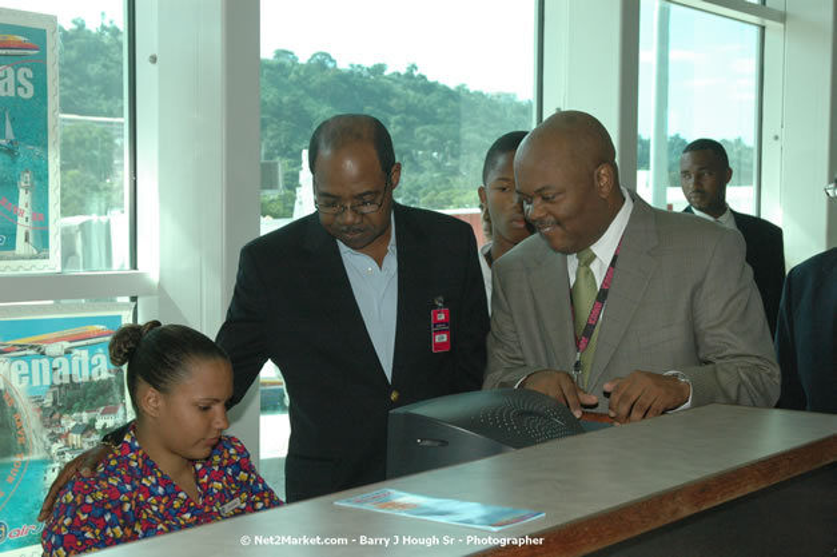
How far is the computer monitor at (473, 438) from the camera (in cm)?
146.9
